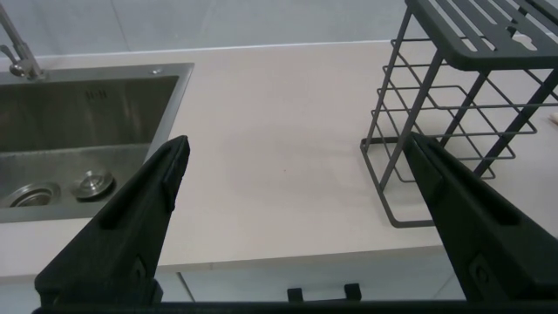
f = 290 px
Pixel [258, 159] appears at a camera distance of 41.3 cm.
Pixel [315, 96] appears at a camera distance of 53.2 cm.
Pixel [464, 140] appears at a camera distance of 44.3 cm.
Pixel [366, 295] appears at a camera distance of 43.0 cm.
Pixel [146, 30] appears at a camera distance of 66.2 cm.
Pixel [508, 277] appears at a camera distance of 7.0 cm.
